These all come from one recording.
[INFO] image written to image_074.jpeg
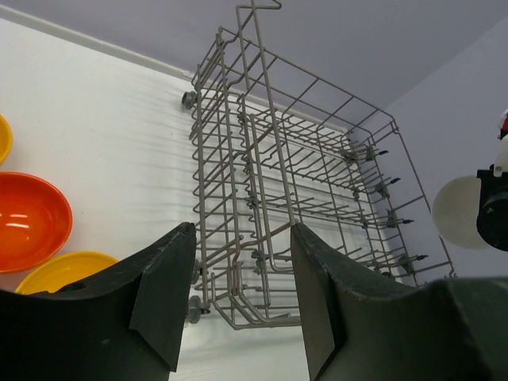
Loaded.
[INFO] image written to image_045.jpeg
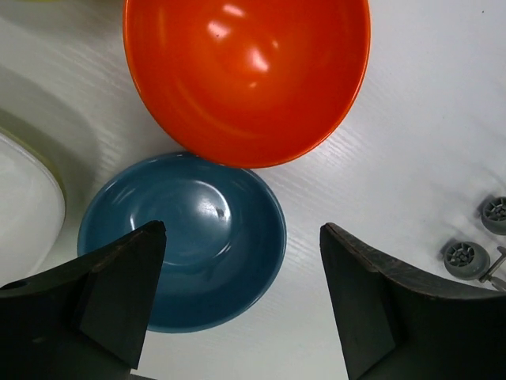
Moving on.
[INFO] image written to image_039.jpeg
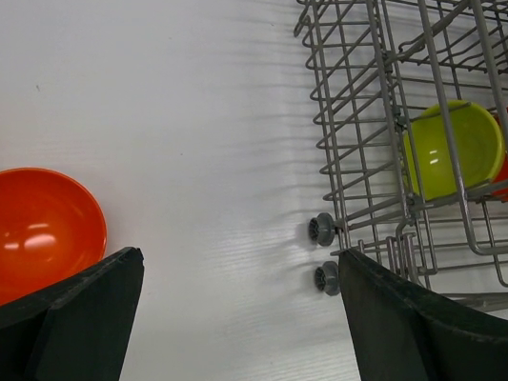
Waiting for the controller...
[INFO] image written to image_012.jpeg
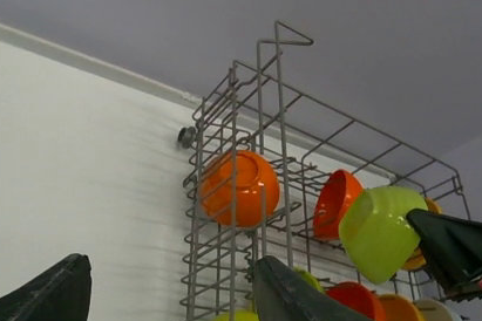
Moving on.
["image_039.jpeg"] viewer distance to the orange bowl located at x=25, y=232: 315 mm
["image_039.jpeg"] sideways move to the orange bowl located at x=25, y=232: left by 191 mm
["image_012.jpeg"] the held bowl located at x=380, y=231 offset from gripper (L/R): right by 189 mm
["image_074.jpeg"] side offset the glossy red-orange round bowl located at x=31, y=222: left by 245 mm
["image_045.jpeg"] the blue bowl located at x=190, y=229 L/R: left
